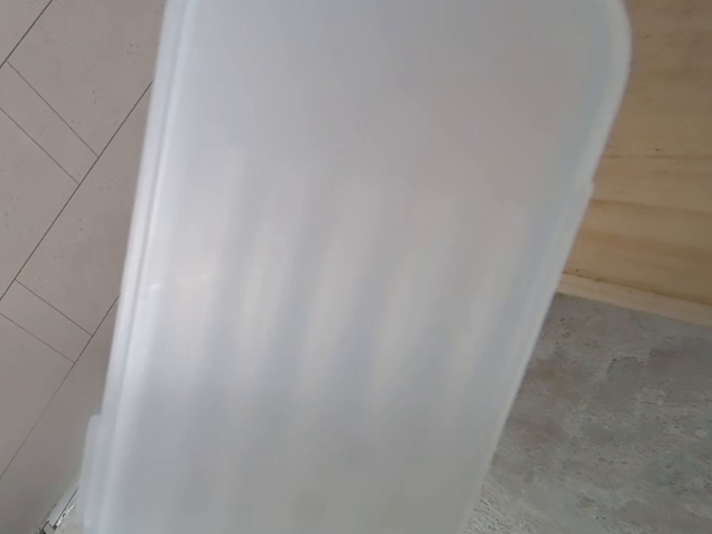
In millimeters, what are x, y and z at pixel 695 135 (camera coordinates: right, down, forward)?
(125, -47, 259)

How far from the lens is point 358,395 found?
103mm

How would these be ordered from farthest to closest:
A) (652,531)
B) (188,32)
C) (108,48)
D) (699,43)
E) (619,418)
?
1. (108,48)
2. (619,418)
3. (652,531)
4. (699,43)
5. (188,32)

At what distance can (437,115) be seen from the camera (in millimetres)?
95

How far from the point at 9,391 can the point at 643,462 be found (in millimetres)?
581

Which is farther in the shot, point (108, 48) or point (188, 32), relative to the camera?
point (108, 48)

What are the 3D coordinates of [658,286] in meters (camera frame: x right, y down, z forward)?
(0.104, 0.008, 0.235)

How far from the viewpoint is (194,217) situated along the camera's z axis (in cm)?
9.3

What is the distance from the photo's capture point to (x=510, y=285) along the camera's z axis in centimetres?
10.2

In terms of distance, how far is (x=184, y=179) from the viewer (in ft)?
0.301

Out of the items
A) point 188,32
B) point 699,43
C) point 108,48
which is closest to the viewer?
point 188,32

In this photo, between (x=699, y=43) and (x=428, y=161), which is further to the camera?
(x=699, y=43)

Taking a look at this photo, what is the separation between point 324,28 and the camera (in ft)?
0.295

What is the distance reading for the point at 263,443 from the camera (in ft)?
0.337

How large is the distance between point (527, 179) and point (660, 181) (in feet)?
0.591

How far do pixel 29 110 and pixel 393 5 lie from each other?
0.540 metres

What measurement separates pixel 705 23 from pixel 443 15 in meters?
0.237

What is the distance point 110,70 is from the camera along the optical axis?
56.2cm

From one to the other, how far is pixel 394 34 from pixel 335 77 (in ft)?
0.034

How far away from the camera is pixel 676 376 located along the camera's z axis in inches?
16.62

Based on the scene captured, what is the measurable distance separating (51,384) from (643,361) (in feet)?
1.875

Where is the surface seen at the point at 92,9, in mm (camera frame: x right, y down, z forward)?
(-283, -260, 531)

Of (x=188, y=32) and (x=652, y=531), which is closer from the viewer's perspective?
(x=188, y=32)
